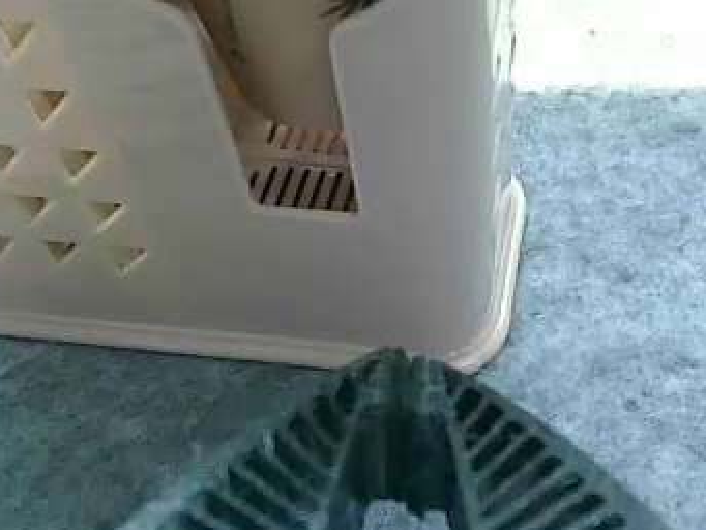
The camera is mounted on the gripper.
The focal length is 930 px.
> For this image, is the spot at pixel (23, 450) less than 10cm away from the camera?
No
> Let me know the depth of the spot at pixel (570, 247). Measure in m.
0.244m
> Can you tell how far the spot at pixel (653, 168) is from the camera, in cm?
25.9cm
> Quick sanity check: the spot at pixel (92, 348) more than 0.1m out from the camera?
Yes
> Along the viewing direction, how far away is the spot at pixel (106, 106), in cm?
17.6cm
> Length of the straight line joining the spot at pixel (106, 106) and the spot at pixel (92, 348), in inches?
3.4in
